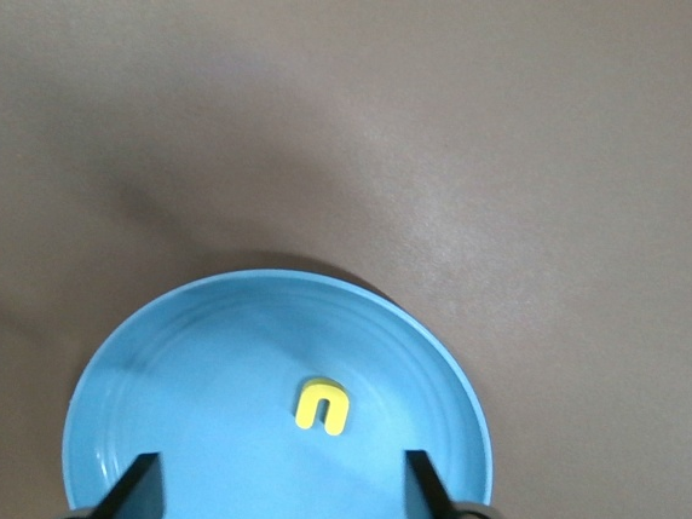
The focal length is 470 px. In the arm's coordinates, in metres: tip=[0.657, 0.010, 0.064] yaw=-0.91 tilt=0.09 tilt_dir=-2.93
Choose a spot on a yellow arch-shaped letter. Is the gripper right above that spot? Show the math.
Yellow arch-shaped letter: pixel (318, 390)
Spot straight below the gripper: (296, 393)
Error right in the image ≈ 0.010 m
Error up in the image ≈ 0.003 m
Image right, in the arm's axes = (cos(yaw), sin(yaw)) = (cos(-0.91), sin(-0.91)) = (0.614, -0.790)
Image up, in the arm's axes = (-sin(yaw), cos(yaw)) = (0.790, 0.614)
Move = error right × image right + error up × image up = 0.010 × (0.614, -0.790) + 0.003 × (0.790, 0.614) = (0.009, -0.006) m
New position = tip + move = (0.657, 0.010) + (0.009, -0.006) = (0.666, 0.004) m
Distance to move = √(0.009² + (-0.006)²) = 0.011 m
Lined up (within 0.02 m)? 0.011 < 0.02, so yes
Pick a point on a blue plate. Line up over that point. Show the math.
Blue plate: pixel (197, 381)
Spot straight below the gripper: (296, 393)
Error right in the image ≈ -0.048 m
Error up in the image ≈ 0.005 m
Image right, in the arm's axes = (cos(yaw), sin(yaw)) = (cos(-0.91), sin(-0.91)) = (0.614, -0.790)
Image up, in the arm's axes = (-sin(yaw), cos(yaw)) = (0.790, 0.614)
Move = error right × image right + error up × image up = -0.048 × (0.614, -0.790) + 0.005 × (0.790, 0.614) = (-0.026, 0.041) m
New position = tip + move = (0.657, 0.010) + (-0.026, 0.041) = (0.631, 0.051) m
Distance to move = √((-0.026)² + 0.041²) = 0.049 m
Lined up to begin with (within 0.02 m)? 0.049 ≥ 0.02, so no
